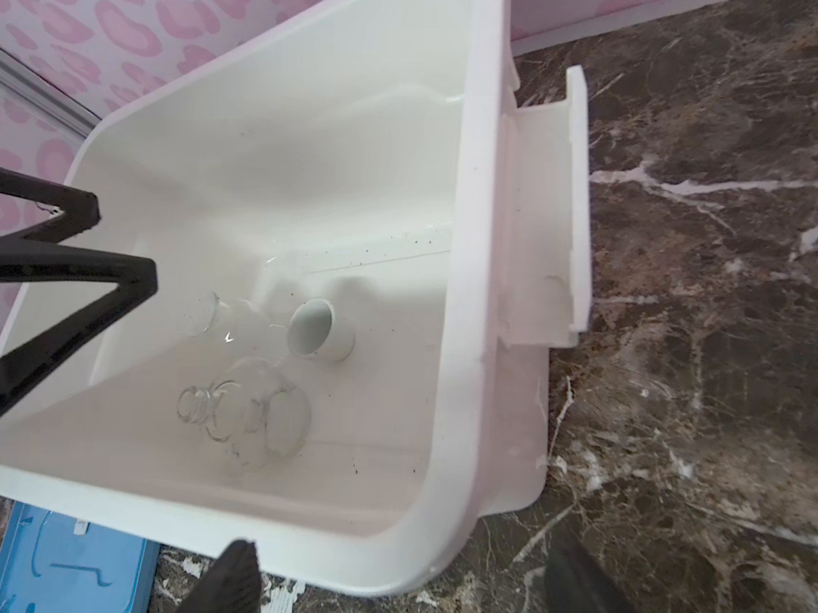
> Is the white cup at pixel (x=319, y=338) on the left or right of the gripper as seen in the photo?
Left
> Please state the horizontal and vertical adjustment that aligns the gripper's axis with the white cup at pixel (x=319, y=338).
5.3 centimetres left and 9.6 centimetres down
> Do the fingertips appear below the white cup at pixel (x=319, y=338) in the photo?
Yes
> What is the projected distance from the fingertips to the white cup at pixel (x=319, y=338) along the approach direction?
Approx. 23.7 centimetres
